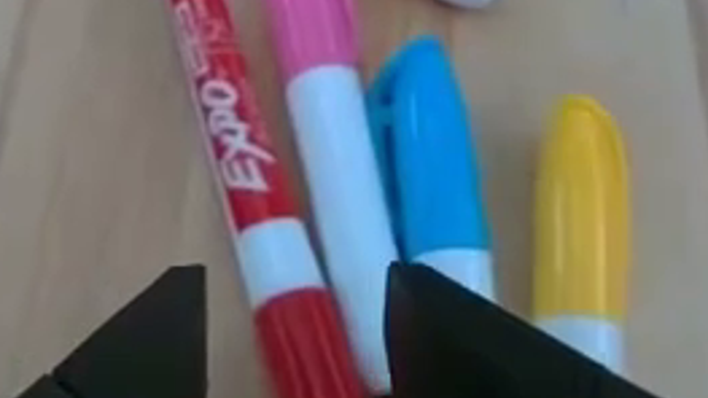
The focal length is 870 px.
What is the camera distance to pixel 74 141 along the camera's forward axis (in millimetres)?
141

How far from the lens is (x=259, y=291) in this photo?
0.412 feet

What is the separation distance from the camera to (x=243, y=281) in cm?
12.9

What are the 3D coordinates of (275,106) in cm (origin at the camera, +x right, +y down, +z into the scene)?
(-1.4, -1.6, 14.9)

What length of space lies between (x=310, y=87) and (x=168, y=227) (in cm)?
3.2

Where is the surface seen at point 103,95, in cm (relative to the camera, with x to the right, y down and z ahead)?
(-4.3, -1.8, 14.6)

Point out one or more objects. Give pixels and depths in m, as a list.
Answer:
- pink marker (319, 92): 0.139 m
- red marker (224, 68): 0.140 m

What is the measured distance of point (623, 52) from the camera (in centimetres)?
16.4

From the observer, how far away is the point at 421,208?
5.25 inches

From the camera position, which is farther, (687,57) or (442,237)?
(687,57)

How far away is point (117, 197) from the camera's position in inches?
5.42

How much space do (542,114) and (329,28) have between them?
4.0 cm

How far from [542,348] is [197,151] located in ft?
0.249

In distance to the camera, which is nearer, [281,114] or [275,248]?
[275,248]

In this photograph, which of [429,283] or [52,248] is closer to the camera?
[429,283]

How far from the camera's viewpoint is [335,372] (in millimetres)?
122

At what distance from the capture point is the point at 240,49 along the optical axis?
0.475 ft

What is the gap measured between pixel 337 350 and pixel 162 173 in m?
0.042
